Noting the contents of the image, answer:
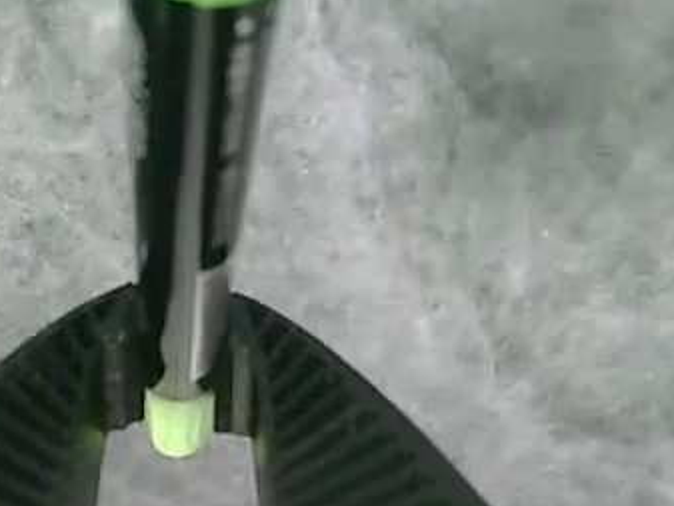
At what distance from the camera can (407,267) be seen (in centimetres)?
21.1

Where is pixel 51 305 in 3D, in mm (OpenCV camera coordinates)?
(-71, 13, 219)

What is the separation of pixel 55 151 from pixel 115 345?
0.092 metres

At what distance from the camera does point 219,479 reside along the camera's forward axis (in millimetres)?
250

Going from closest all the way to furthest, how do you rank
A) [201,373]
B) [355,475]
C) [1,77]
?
[355,475] < [201,373] < [1,77]

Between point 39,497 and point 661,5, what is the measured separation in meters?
0.142

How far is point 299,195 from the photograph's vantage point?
0.199 metres

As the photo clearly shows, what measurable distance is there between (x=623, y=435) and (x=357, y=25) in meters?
0.132

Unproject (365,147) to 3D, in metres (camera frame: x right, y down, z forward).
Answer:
(0.006, -0.023, 0.192)

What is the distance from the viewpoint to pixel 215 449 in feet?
0.802

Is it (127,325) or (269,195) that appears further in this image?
(269,195)

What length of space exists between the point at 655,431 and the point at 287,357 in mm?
153

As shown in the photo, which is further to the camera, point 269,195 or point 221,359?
point 269,195

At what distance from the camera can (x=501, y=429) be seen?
0.793ft

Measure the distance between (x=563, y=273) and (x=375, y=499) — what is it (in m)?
0.127

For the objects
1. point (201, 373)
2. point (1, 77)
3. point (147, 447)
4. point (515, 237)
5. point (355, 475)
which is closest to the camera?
point (355, 475)

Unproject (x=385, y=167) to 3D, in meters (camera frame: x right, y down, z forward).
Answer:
(0.010, -0.019, 0.195)

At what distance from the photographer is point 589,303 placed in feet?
0.712

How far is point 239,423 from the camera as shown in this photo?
0.123m

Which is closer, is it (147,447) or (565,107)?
(565,107)

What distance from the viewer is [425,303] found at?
0.712 ft

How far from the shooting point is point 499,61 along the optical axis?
18.0 centimetres

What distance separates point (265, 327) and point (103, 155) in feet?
0.279
